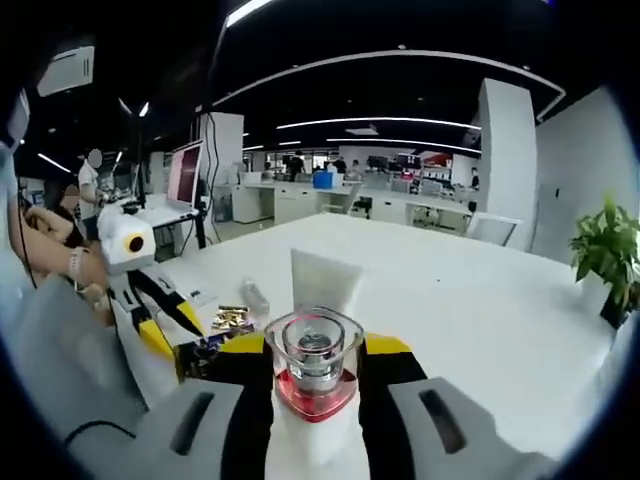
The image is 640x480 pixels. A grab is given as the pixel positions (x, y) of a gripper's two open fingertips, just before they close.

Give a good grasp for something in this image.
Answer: [[237, 305], [268, 294]]

